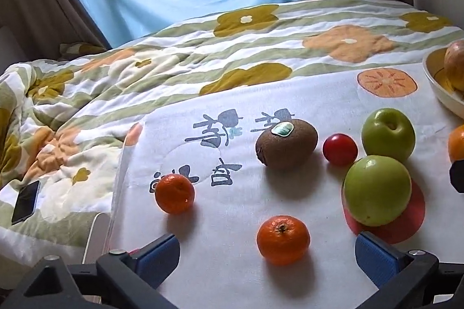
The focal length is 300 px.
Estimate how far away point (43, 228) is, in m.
0.507
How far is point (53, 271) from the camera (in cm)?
7.6
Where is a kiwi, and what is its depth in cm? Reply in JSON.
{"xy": [286, 144], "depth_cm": 26.8}
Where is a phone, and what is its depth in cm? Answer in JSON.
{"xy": [25, 203], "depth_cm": 57.4}
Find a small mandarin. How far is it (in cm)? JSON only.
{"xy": [283, 240], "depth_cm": 20.7}
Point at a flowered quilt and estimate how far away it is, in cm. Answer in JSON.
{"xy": [233, 49], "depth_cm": 95.0}
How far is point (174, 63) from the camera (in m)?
0.949
